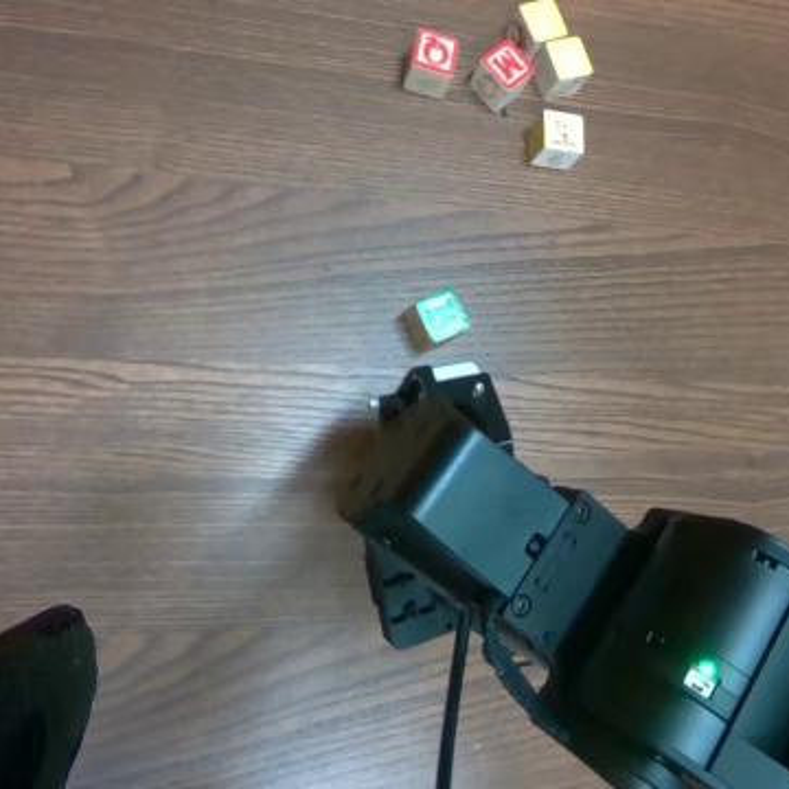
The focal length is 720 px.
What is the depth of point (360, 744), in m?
0.44
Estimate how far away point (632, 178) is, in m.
0.56
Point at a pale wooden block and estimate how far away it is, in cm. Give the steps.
Location: (557, 134)
Endpoints: (556, 110), (556, 167)
Size in the image = 167 - 110 = 57 px
Physical size ≈ 3.9 cm
Depth = focal length · physical size / size in the image = 720 · 3.9 / 57 = 49.3 cm
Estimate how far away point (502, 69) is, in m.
0.50
